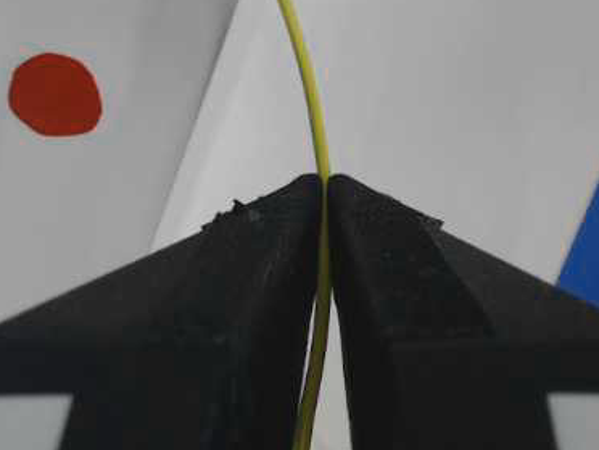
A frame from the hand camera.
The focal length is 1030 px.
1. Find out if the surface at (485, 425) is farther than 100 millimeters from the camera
No
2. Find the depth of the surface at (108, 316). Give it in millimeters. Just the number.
87
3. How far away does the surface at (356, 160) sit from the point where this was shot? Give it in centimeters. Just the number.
22.0
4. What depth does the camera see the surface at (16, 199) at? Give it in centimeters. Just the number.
19.7
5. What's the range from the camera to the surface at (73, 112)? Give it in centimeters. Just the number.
19.3
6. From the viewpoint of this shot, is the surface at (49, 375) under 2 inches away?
No
